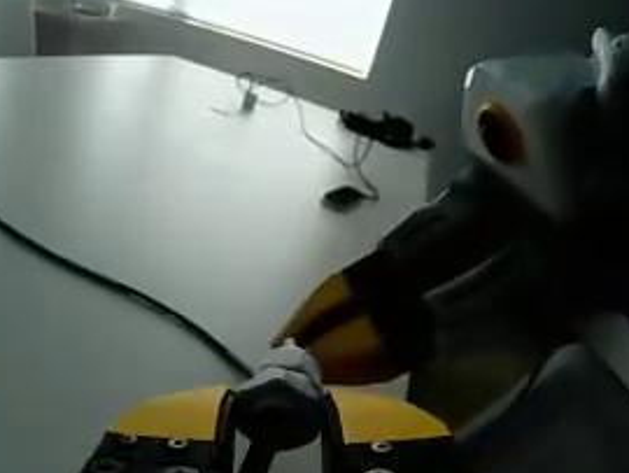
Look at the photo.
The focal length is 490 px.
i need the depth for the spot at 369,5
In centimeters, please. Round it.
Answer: Its depth is about 225 cm.
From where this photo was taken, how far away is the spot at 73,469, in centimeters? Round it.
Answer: Depth: 27 cm.
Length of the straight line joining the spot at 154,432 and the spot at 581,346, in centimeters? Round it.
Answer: approx 32 cm
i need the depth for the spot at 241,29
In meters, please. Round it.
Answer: About 2.46 m.
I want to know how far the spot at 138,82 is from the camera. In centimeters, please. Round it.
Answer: Its depth is about 135 cm.
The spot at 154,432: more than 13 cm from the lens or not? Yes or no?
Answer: no
